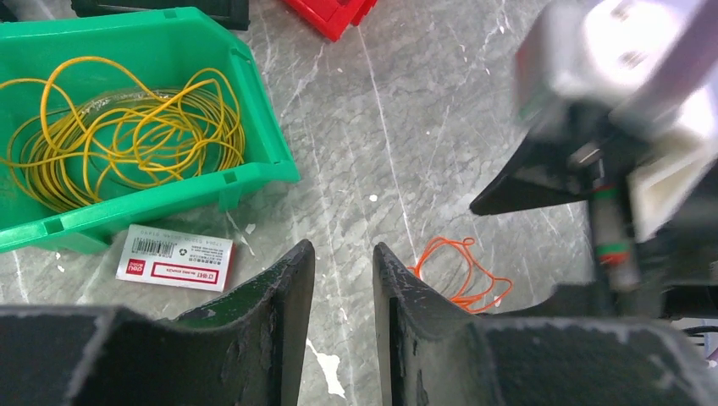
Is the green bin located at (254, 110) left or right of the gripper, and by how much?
Estimate: 7.2 centimetres to the left.
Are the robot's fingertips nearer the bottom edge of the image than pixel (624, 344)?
No.
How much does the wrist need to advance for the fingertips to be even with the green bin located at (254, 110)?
That'd be 14.3 centimetres.
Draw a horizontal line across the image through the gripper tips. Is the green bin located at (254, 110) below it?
No.
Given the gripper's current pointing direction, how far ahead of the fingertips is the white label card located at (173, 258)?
4.9 centimetres in the pointing direction.
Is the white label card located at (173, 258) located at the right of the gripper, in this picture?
No
